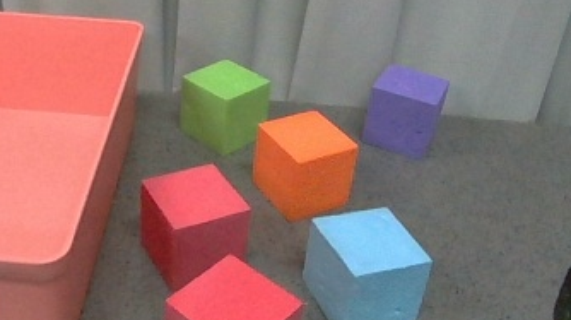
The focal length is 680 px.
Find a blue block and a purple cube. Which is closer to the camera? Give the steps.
Blue block: at (364, 272), depth ≈ 42.8 cm
Purple cube: at (406, 94), depth ≈ 62.8 cm
Compare the depths: 42.8 < 62.8
Closer: blue block
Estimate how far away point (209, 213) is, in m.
0.47
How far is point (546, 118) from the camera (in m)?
0.74
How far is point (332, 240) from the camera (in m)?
0.45
